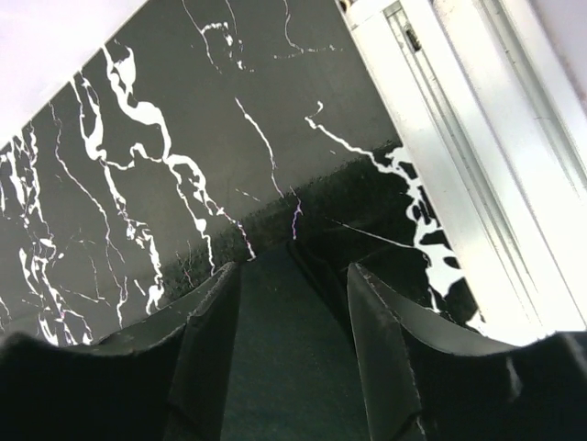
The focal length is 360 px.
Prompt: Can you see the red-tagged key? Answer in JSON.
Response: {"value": false}

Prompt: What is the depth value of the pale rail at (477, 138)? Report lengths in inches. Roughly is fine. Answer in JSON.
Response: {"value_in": 5}

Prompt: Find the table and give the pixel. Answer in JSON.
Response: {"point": [138, 138]}

